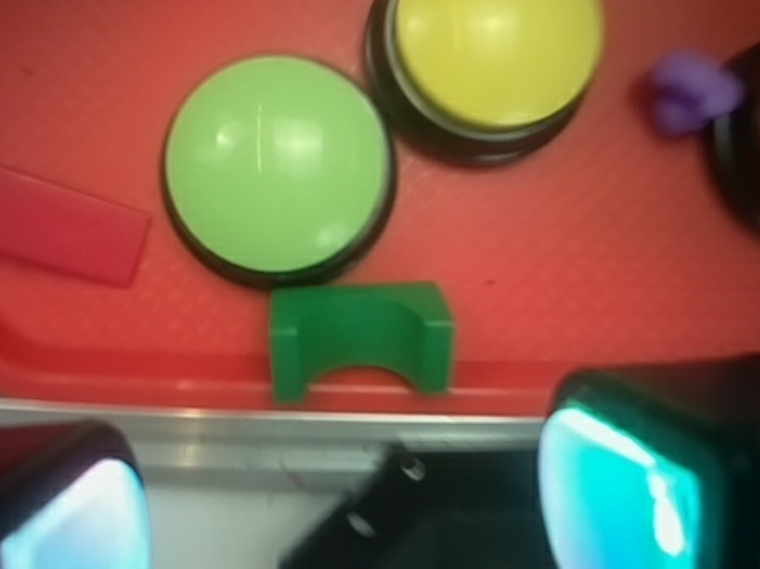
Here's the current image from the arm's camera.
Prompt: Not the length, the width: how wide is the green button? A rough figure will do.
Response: The span of the green button from edge to edge is 74 mm.

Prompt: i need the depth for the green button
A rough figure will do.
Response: The depth of the green button is 173 mm.

